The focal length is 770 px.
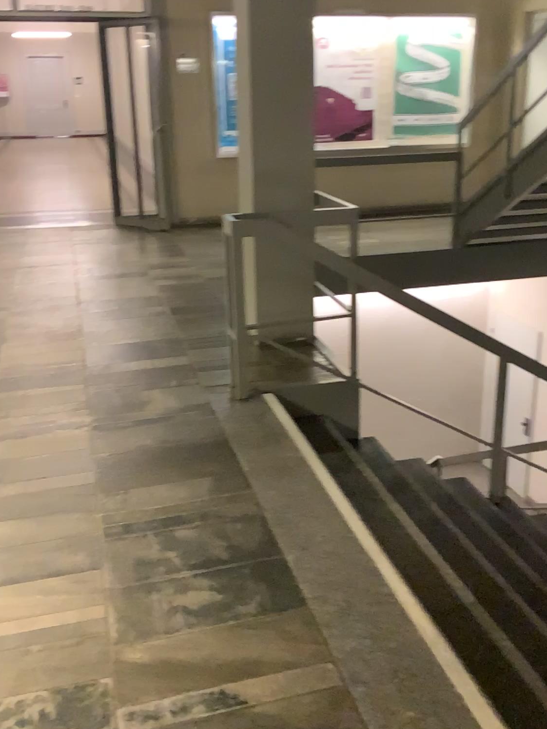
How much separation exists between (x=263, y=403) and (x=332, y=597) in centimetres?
153

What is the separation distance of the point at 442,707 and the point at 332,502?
103cm

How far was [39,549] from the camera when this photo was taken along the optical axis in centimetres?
264

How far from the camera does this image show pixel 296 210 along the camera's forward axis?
440cm

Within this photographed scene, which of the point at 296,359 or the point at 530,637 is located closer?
the point at 530,637

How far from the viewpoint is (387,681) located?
2050mm

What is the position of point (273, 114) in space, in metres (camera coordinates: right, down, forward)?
(0.00, -1.39, 4.25)

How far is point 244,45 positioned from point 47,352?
208cm

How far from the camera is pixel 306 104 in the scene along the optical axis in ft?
13.9

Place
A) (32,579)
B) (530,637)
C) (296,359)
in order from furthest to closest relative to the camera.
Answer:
(296,359) > (530,637) > (32,579)

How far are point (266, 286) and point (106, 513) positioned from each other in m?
1.92

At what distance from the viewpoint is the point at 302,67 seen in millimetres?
4148

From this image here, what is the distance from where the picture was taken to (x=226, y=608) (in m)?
2.34

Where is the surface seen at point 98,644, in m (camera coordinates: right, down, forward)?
(-0.48, 0.78, 2.20)

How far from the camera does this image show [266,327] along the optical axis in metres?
4.40

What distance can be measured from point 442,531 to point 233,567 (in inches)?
45.3

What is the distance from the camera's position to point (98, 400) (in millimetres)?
3863

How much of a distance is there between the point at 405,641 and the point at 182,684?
63cm

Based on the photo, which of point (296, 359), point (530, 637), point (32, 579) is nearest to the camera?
point (32, 579)

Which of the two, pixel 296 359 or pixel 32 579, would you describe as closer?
pixel 32 579

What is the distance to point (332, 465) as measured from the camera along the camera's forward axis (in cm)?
345

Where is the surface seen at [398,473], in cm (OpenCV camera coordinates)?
(62, 54, 388)
